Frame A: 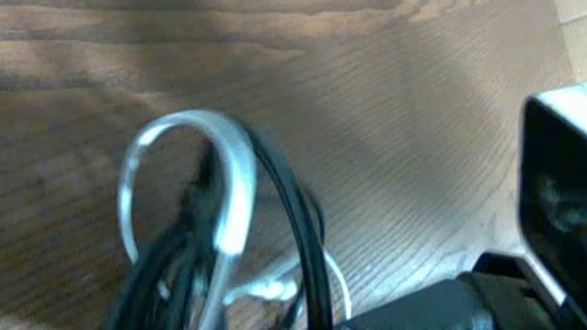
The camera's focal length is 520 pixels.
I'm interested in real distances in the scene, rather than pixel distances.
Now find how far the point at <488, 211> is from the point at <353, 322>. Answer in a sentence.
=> As the crow flies, the point at <353, 322> to the point at <488, 211> is 0.371 meters.
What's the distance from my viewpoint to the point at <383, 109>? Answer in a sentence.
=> The range from the camera to the point at <383, 109> is 0.352 meters.
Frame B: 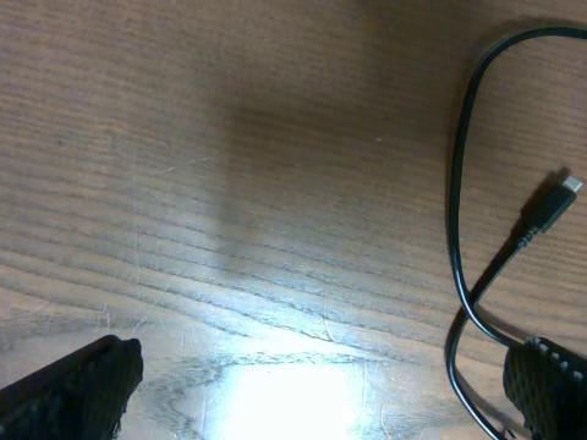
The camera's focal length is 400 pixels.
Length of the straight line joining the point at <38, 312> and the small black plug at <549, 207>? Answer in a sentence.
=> Taking depth into account, the point at <38, 312> and the small black plug at <549, 207> are 0.227 meters apart.
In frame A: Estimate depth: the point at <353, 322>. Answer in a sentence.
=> The depth of the point at <353, 322> is 0.125 meters.
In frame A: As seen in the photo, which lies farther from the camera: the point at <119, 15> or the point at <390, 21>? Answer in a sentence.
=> Between the point at <119, 15> and the point at <390, 21>, the object deeper in the scene is the point at <390, 21>.
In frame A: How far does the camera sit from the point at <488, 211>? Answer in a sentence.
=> The scene depth at the point at <488, 211> is 0.459 meters.
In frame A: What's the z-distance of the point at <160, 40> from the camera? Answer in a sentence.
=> The distance from the camera to the point at <160, 40> is 0.224 meters.
